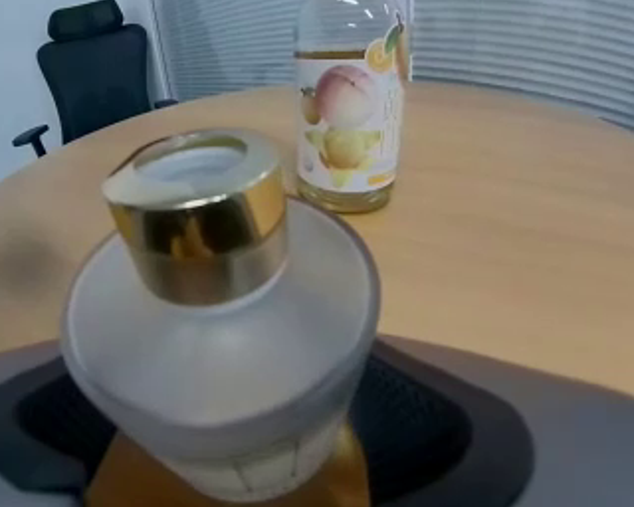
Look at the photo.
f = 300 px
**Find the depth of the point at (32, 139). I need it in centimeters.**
Its depth is about 67.8 cm.

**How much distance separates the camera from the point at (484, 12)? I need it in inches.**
I'd estimate 20.3 in.

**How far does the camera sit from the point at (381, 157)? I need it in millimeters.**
About 185 mm from the camera.

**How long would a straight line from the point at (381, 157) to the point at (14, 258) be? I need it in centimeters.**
27.1 cm

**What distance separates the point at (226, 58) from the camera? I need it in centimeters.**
It's about 91.2 cm away.

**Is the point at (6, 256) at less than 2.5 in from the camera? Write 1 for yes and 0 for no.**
0

